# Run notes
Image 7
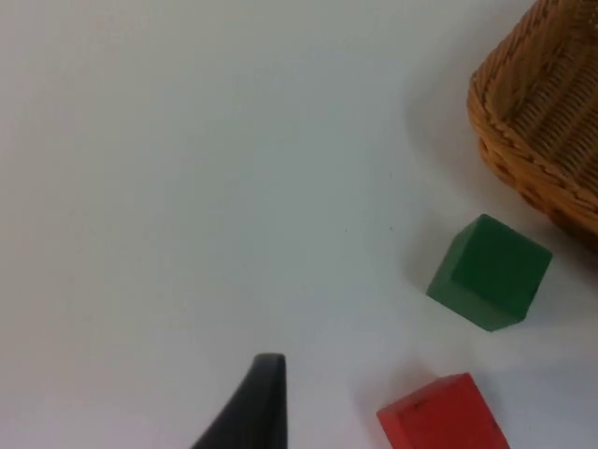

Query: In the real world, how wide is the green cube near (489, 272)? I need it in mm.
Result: 63
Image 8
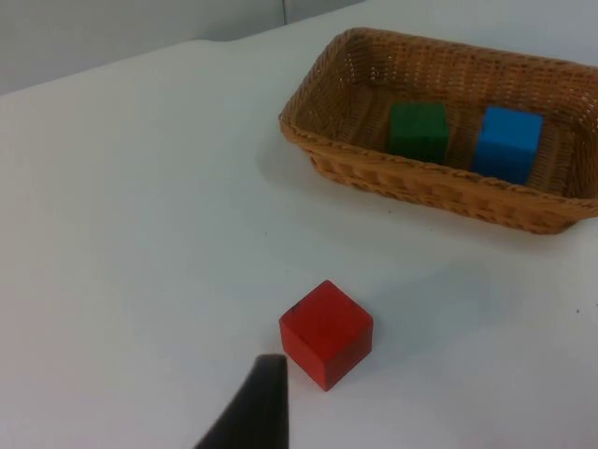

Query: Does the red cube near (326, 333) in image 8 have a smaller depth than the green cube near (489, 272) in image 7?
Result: No.
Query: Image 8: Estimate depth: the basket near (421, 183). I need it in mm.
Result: 499
